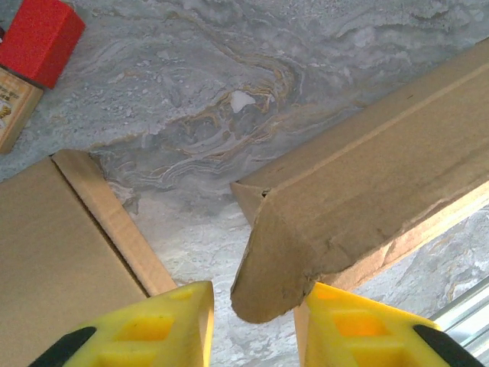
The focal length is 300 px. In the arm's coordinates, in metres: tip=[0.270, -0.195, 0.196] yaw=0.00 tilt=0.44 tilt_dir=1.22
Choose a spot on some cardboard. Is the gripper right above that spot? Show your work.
Cardboard: at (77, 261)
Where the gripper would land: (251, 295)
Gap right in the image ≈ -0.105 m
Gap up in the image ≈ -0.024 m (measured in the arm's xy plane; from this camera angle, the point appears above the landing spot)
Image right, in the arm's axes = (cos(yaw), sin(yaw)) = (cos(0.00), sin(0.00)) = (1.000, 0.000)
Image up, in the arm's axes = (-sin(yaw), cos(yaw)) = (0.000, 1.000)
Move = gap right * image right + gap up * image up = -0.105 * (1.000, 0.000) + (-0.024) * (0.000, 1.000) = (-0.105, -0.024) m
Target = tip + move = (0.270, -0.195) + (-0.105, -0.024) = (0.165, -0.219) m
Length of the move = sqrt((-0.105)^2 + (-0.024)^2) = 0.108 m
Lined up (within 0.02 m)? 0.108 >= 0.02, so no
